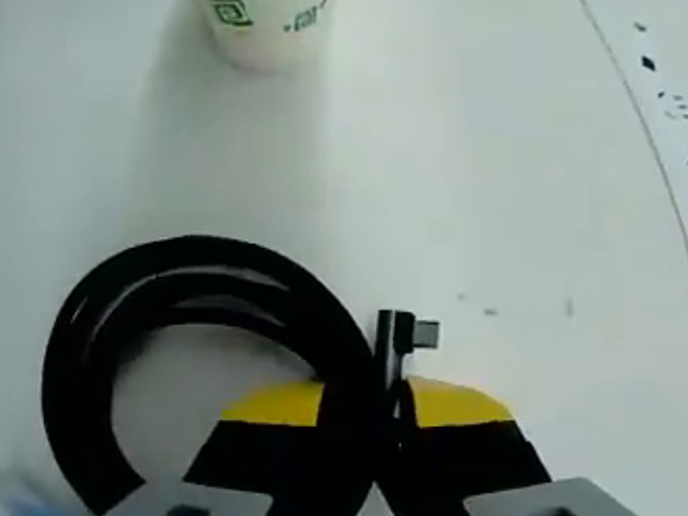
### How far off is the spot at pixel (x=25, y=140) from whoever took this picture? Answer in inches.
6.4 in.

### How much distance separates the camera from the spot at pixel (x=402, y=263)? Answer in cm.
15.5 cm.

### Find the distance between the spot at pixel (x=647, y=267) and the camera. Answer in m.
0.158 m.

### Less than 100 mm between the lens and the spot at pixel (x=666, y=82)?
No.

